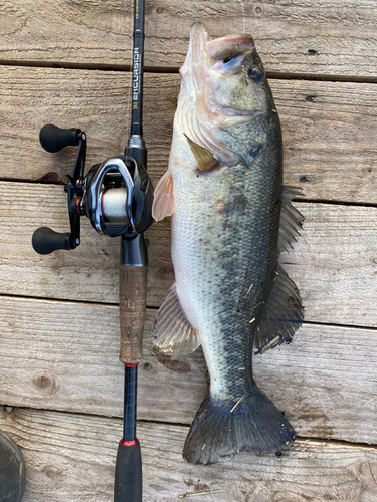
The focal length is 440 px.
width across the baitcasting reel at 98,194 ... 116 mm
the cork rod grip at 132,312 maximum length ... 94 mm
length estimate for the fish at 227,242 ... 383 mm
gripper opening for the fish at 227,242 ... 113 mm
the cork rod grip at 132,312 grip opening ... 24 mm
